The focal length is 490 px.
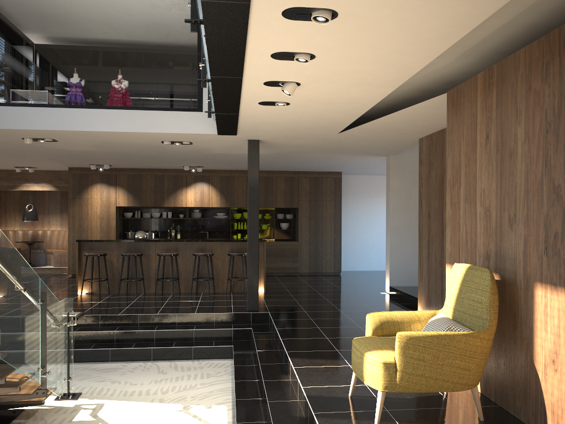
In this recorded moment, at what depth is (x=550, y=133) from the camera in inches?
127

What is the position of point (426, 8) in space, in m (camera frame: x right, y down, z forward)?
(0.85, -1.24, 2.89)

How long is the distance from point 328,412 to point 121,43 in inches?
1191

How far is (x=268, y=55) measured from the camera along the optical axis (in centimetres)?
373

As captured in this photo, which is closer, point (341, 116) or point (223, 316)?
point (341, 116)

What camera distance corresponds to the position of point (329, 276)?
40.3ft

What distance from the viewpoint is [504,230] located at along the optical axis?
3757mm

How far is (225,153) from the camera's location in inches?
370

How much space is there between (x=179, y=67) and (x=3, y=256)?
2789cm

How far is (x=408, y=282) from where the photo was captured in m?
9.51

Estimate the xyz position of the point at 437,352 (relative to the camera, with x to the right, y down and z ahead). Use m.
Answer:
(1.06, 0.92, 3.35)

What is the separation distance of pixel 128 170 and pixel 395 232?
679cm

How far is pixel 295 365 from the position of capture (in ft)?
15.9

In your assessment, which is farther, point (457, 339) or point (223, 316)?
point (223, 316)

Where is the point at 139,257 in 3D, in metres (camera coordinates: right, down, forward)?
(-2.77, 0.75, 9.46)

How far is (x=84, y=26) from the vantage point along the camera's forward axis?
2853 centimetres

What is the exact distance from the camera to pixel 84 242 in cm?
934

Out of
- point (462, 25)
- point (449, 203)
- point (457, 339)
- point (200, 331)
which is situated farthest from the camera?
point (200, 331)

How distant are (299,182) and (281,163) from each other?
1.77 m

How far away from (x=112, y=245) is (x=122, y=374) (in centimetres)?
368

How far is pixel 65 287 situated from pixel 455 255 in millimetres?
8383

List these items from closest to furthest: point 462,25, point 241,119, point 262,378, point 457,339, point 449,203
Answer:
point 462,25, point 457,339, point 449,203, point 262,378, point 241,119

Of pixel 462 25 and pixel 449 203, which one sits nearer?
pixel 462 25
